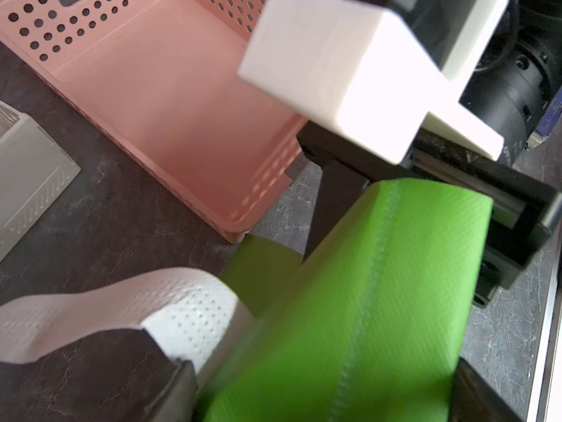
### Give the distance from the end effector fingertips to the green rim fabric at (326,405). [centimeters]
approx 1.5 centimeters

